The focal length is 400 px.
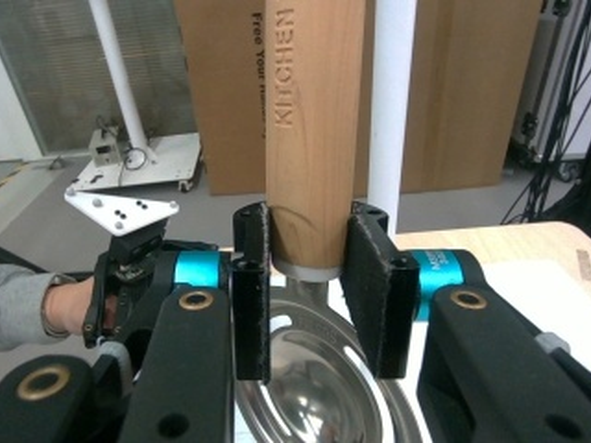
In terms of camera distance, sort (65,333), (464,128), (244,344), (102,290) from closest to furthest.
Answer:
(244,344) < (102,290) < (65,333) < (464,128)

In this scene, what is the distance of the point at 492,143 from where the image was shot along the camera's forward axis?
1.871 meters

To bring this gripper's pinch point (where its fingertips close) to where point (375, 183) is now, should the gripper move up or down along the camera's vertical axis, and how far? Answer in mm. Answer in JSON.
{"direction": "up", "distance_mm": 29}

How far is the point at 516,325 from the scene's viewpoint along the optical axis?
63 millimetres

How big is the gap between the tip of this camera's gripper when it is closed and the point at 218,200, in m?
1.938

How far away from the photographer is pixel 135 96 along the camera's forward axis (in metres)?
2.420

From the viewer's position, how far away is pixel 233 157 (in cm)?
193.9

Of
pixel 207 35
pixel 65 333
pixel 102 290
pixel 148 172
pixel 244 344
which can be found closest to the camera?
pixel 244 344

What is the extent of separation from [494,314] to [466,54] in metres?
1.847

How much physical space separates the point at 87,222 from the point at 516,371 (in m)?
2.113

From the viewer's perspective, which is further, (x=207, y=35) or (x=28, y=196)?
(x=28, y=196)

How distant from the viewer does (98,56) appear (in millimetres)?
2289

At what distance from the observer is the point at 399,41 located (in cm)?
20.9

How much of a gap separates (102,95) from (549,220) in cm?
240.8

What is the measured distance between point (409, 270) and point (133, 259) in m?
0.307

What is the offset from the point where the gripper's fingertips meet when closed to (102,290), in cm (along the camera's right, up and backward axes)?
(-15.9, -5.1, -20.6)

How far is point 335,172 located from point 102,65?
8.762 feet

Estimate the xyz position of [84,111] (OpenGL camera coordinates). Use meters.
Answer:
(-1.350, 0.702, -2.459)

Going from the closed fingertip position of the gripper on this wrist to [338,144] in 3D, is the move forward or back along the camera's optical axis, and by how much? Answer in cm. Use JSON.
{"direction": "back", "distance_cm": 1.8}

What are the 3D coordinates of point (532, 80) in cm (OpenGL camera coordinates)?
(106.8, 63.9, -188.5)

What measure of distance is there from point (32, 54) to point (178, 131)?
95.0cm

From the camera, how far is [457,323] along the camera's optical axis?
0.208ft

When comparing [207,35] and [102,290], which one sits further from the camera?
[207,35]

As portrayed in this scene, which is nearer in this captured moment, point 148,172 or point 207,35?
point 207,35

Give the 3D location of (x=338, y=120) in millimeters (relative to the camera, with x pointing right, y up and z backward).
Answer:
(10, 23, -92)

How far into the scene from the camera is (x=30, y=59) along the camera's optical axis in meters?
2.275

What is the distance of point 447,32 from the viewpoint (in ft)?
5.253
